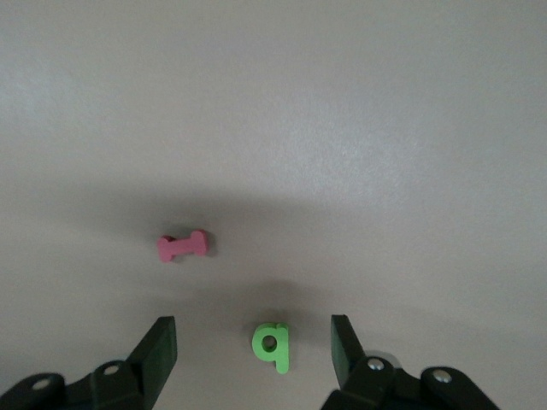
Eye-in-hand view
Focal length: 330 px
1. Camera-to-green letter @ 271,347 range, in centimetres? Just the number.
22.4
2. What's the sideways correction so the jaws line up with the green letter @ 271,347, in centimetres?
right 0.9
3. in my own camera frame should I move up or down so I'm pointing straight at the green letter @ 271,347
down
